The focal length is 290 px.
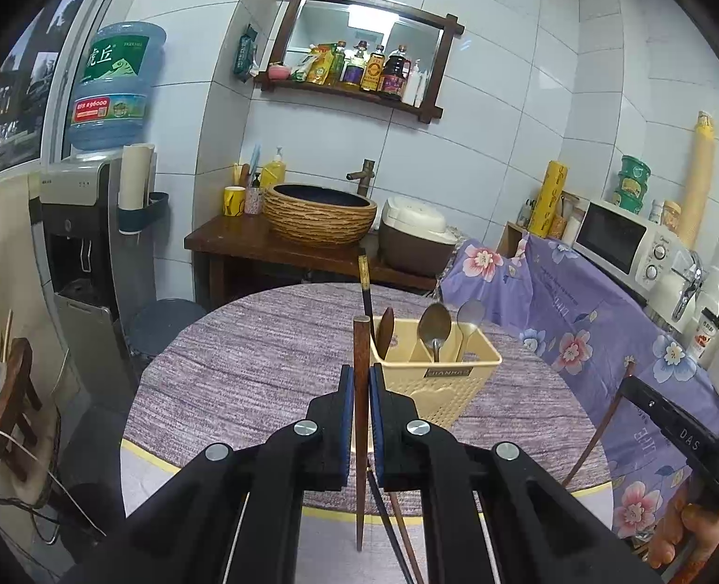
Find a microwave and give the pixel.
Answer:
(619, 238)

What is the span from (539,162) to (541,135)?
14.3 centimetres

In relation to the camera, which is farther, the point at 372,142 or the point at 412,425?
the point at 372,142

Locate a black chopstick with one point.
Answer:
[366, 290]

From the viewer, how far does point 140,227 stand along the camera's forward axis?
58.1 centimetres

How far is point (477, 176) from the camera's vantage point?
45.89 inches

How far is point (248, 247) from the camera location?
30.55 inches

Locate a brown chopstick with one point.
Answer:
(360, 510)

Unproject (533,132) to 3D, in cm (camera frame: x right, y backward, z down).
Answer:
(84.5, -105.0, -78.6)

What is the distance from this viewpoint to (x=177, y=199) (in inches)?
29.13

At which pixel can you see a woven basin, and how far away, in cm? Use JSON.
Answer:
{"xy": [322, 217], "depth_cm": 78.6}

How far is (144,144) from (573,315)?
1366 millimetres

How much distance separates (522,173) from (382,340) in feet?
4.335

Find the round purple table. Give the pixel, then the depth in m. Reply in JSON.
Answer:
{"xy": [249, 369], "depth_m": 0.378}

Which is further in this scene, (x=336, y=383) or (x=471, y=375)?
(x=336, y=383)

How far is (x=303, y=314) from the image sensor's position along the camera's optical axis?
1.740 ft

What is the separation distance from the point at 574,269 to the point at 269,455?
3.615 ft

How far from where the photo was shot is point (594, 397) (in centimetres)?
58.0

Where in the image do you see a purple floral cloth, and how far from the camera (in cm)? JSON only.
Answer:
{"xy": [572, 313], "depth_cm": 78.2}

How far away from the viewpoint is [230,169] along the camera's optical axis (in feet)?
3.228

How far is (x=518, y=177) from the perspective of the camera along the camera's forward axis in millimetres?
1167

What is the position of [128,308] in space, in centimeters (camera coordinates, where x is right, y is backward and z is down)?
(-73.4, -69.2, 4.6)

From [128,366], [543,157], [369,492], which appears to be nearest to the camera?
[369,492]
